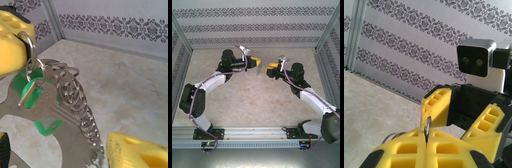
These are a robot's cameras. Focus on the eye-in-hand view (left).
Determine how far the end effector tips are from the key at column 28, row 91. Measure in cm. 3.5 centimeters in a straight line.
